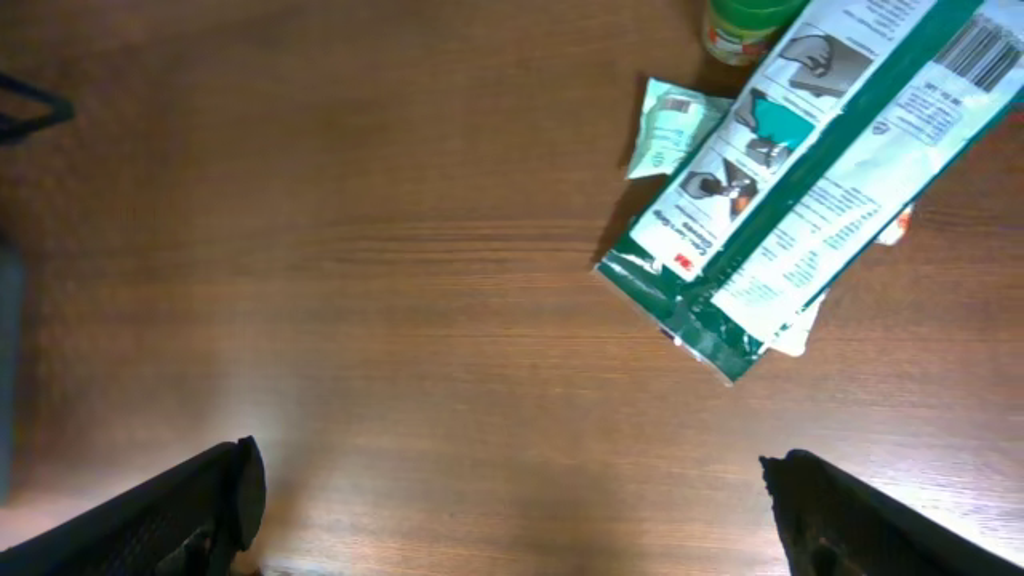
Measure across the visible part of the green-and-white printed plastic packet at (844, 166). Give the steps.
Actual size: about 13.4 cm
Edges: (751, 80), (898, 216)
Size in the image = sqrt((898 - 751)^2 + (216 - 80)^2) = 200 px
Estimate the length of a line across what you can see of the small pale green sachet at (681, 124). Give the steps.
Actual size: about 7.1 cm
Edges: (669, 174), (690, 90)
Size in the image = sqrt((690 - 669)^2 + (174 - 90)^2) = 87 px
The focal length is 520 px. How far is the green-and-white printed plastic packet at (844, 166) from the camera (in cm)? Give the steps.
Distance = focal length * actual size / size in the image = 520 * 13.4 / 200 = 34.8 cm
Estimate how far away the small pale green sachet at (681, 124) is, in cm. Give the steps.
Distance = focal length * actual size / size in the image = 520 * 7.1 / 87 = 42.4 cm
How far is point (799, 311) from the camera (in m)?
0.369
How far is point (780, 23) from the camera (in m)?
0.356
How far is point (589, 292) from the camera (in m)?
0.445
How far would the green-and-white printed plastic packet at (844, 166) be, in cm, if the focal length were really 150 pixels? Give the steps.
Distance = focal length * actual size / size in the image = 150 * 13.4 / 200 = 10.1 cm
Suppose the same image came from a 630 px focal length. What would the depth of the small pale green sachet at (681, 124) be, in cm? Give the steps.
Distance = focal length * actual size / size in the image = 630 * 7.1 / 87 = 51.4 cm
